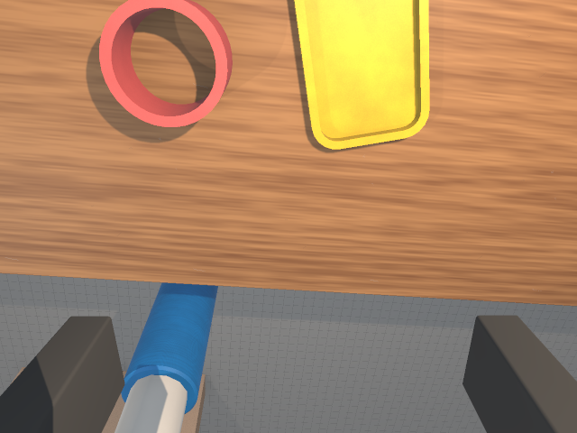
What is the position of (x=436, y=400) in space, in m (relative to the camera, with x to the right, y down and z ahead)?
(0.595, 0.740, 1.679)

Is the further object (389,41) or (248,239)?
(248,239)

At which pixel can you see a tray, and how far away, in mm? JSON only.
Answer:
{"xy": [364, 69], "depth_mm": 359}

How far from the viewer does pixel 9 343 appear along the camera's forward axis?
1460mm

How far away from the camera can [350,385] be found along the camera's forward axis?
1621 mm

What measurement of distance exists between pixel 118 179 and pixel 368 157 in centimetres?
23.8

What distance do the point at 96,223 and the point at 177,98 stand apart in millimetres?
152

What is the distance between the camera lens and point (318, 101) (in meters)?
0.370

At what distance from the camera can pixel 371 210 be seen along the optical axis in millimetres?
422

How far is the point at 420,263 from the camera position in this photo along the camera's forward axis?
45.3 cm

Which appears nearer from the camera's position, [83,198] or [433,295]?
[83,198]

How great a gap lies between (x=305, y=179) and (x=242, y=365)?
1303mm

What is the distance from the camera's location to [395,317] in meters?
1.482

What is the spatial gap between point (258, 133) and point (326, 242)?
13.4cm

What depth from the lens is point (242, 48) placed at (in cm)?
35.1

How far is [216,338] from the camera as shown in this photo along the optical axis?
1.491 meters

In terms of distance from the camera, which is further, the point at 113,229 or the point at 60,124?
the point at 113,229

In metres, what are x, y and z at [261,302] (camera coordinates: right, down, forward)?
(-0.094, 0.294, 1.430)
